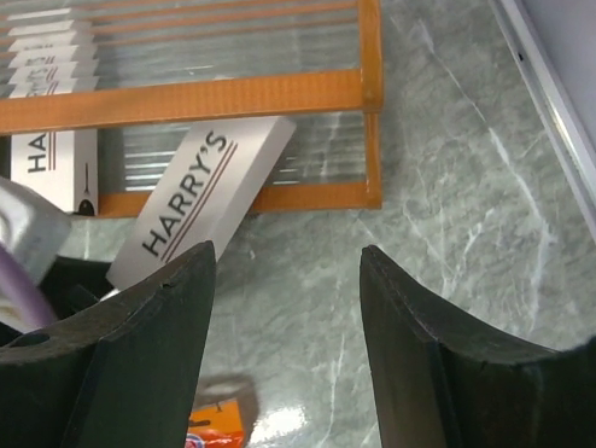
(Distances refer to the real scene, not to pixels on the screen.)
[request] How far is the point at (364, 401) away from the point at (346, 356)?
[reply] around 1.5 inches
[request] Determine the distance from the point at (292, 238) to the point at (514, 54).
[reply] around 9.5 inches
[request] Taking the point at (28, 102) as the reference, how far behind it is the point at (292, 238) in depth?
[reply] around 5.2 inches
[request] Estimate how far from the lens the point at (346, 356) is.
[reply] around 15.4 inches
